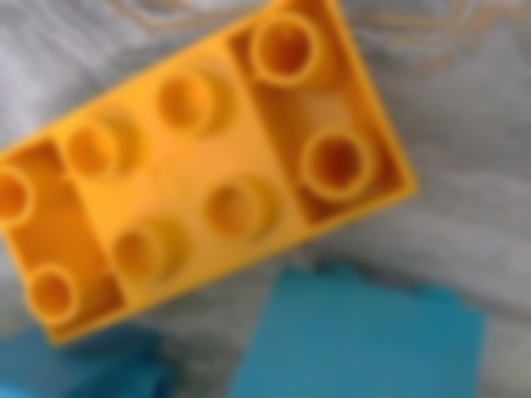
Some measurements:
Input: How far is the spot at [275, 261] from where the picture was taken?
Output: That's 4.3 inches.
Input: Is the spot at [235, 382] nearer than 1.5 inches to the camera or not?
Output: no
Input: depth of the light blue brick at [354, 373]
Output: It's roughly 3.2 inches from the lens.
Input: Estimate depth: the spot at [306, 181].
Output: Approximately 3.2 inches.
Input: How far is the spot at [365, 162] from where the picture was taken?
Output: Looks like 3.1 inches.
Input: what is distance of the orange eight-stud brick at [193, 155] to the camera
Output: Close to 3.6 inches.
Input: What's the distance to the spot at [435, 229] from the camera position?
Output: Maybe 3.9 inches.
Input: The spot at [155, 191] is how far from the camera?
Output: 3.7 inches or so.
